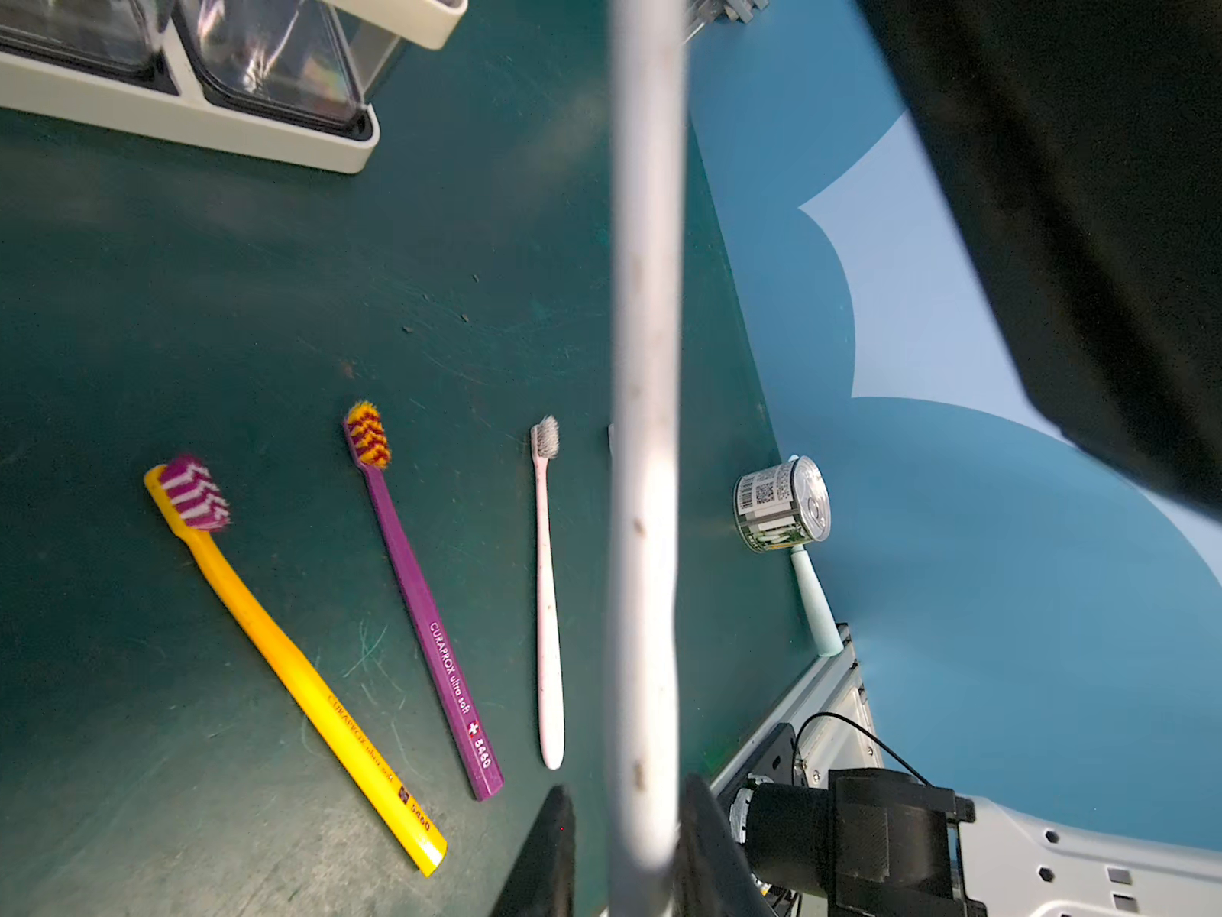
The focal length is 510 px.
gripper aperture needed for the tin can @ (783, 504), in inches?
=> 3.4 in
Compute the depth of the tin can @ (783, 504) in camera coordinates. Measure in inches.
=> 17.6 in
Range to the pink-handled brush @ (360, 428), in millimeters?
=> 220 mm
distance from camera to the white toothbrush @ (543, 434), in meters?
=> 0.303 m
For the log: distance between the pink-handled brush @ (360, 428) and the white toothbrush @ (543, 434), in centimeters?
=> 10.6 cm
